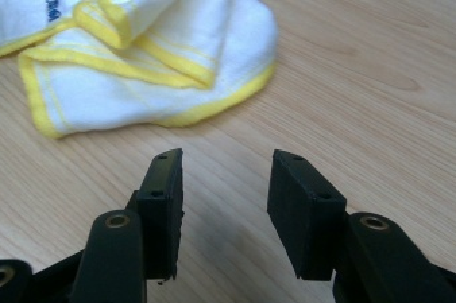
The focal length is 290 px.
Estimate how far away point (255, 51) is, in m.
0.158
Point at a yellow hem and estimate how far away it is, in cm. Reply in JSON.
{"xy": [203, 111], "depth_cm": 14.9}
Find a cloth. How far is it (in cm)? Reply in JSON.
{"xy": [157, 62], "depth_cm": 15.9}
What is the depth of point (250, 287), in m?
0.115
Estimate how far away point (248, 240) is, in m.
0.124
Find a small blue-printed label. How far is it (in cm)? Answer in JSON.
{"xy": [54, 14], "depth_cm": 17.5}
